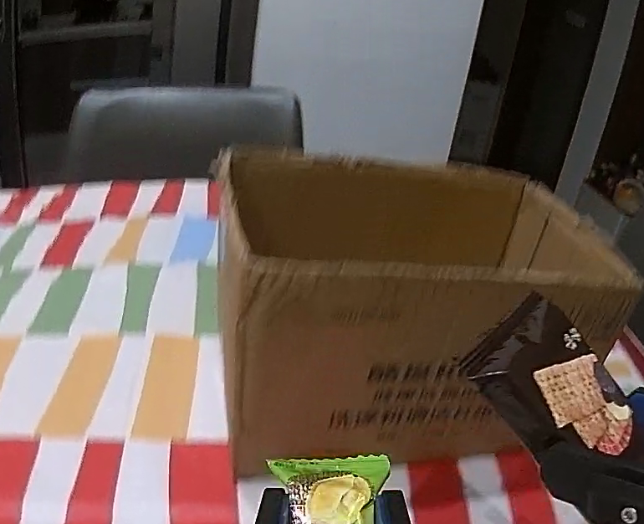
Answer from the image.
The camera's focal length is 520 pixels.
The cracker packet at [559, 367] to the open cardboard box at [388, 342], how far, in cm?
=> approximately 9.9 centimeters
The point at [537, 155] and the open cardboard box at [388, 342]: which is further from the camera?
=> the point at [537, 155]
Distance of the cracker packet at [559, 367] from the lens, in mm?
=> approximately 160 millimeters
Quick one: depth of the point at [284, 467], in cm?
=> approximately 11.9 centimeters
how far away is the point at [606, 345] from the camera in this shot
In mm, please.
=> approximately 279 millimeters
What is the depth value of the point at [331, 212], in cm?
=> approximately 36.4 centimeters
